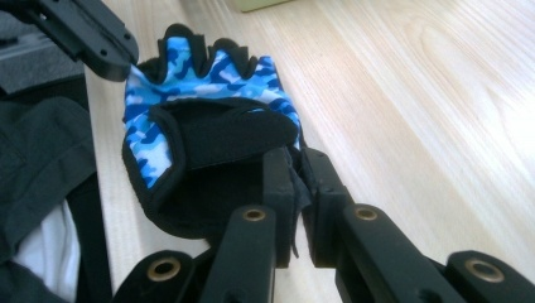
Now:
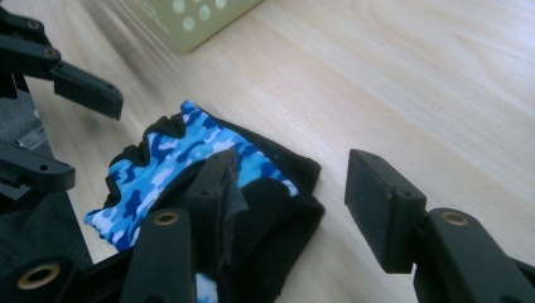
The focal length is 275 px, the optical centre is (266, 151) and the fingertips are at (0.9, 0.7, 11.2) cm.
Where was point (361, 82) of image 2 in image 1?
[393, 98]
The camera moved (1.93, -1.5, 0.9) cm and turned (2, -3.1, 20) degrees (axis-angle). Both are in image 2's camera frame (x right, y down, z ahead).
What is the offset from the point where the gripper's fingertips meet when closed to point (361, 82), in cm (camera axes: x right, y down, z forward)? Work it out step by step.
Same point in image 1: (393, 98)
Lens distortion: small
Corrected for the turn = (393, 98) rotated by (-2, 3.1, -20) degrees = (385, 63)
Disparity in x = 385 - 361 = 24 px
Pixels from centre = 385 - 266 = 119 px
Depth = (focal length * move right - pixels from centre * move ahead) / disparity = (275 * 1.93 - 119 * 0.9) / 24 = (530.75 - 107.1) / 24 = 423.65 / 24 = 17.7 cm
Right of the camera = (x - centre x) * depth / focal length = (361 - 266) * 17.7 / 275 = 6.1 cm
Down from the camera = (y - centre y) * depth / focal length = (82 - 151) * 17.7 / 275 = -4.4 cm
From the fingertips = (right, down, depth) - fingertips = (6.1, -4.4, 17.7) - (0.9, 0.7, 11.2) = (5.2, -5.1, 6.5) cm
If I closed now, would that point be between the fingertips? no
